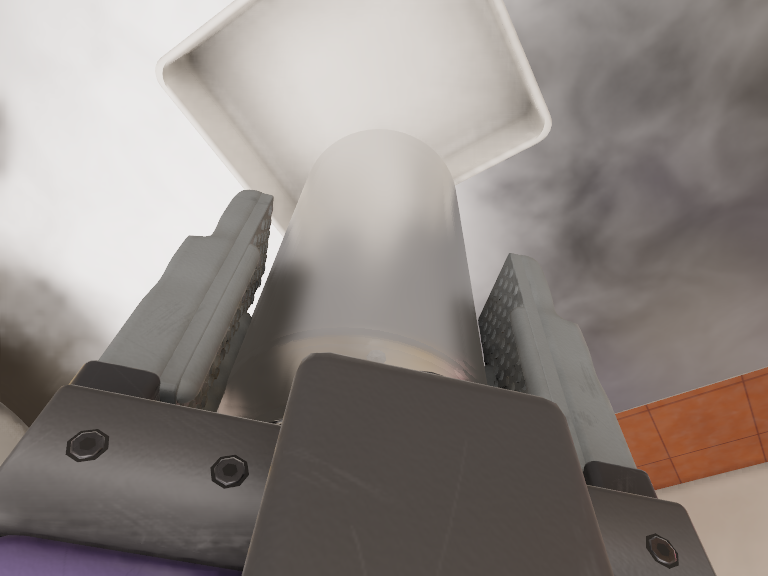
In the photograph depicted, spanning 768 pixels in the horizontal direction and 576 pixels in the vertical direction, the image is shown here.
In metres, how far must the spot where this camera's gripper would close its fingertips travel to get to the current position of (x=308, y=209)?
0.033

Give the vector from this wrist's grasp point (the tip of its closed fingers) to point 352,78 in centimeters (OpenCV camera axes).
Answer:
(-1.7, -10.9, 12.5)

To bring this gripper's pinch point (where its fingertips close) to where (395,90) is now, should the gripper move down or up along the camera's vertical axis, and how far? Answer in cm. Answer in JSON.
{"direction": "up", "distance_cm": 10.3}

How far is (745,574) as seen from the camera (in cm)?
166.4

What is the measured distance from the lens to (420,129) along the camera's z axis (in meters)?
0.298

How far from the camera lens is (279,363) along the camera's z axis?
10.9 centimetres

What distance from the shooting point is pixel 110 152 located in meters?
0.321

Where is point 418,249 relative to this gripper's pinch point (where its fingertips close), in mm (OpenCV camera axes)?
(10, -3, -15)

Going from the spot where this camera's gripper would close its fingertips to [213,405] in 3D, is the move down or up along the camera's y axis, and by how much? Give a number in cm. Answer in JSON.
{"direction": "down", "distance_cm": 3.4}

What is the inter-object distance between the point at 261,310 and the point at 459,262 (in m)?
0.063

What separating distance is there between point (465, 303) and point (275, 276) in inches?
2.14

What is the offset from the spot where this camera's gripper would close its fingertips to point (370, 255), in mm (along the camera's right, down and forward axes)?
(-3, 0, -24)

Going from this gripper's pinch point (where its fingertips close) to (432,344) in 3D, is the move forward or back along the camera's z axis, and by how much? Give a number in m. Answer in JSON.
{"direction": "back", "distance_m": 0.045}

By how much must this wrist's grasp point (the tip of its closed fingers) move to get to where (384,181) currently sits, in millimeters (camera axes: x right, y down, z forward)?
(0, -28, 14)

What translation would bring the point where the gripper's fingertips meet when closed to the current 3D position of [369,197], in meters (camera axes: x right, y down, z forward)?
(-0.004, -0.021, 0.004)

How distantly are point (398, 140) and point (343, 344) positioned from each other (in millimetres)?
123

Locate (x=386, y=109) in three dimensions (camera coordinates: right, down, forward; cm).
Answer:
(0.1, -10.3, 29.2)

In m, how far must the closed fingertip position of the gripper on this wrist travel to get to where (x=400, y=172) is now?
0.041

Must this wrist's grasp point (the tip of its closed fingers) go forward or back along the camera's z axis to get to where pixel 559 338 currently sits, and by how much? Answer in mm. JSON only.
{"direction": "back", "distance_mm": 36}

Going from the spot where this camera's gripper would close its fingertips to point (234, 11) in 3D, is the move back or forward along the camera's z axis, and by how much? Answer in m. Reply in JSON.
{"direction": "forward", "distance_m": 0.073}
